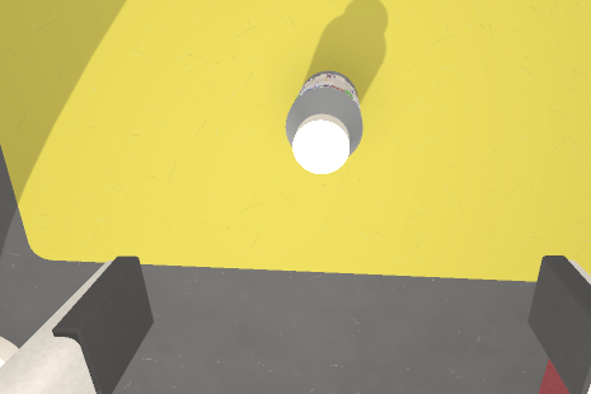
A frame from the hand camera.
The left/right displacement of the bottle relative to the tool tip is 0.7 centimetres left.
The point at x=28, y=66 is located 34.0 centimetres from the end effector's fingertips.
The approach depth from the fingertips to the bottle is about 11.6 centimetres.
